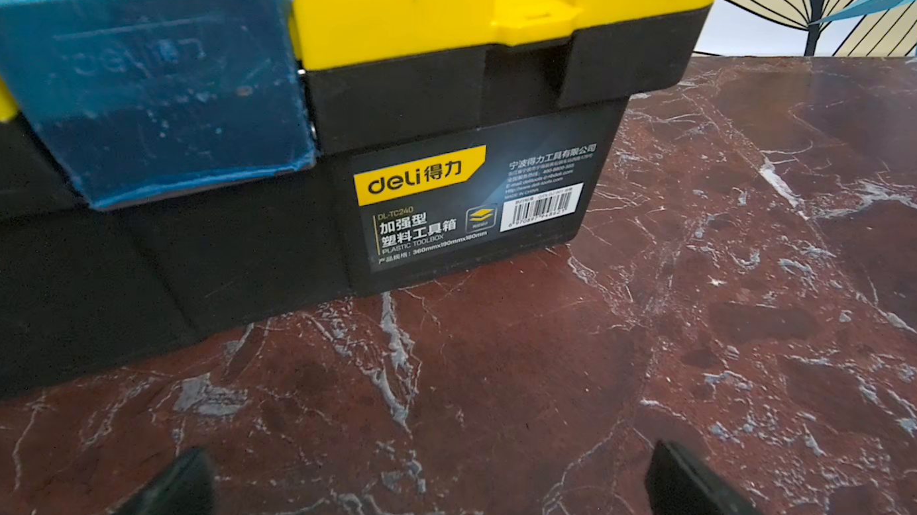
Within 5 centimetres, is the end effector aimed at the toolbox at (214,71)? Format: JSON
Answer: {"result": false}
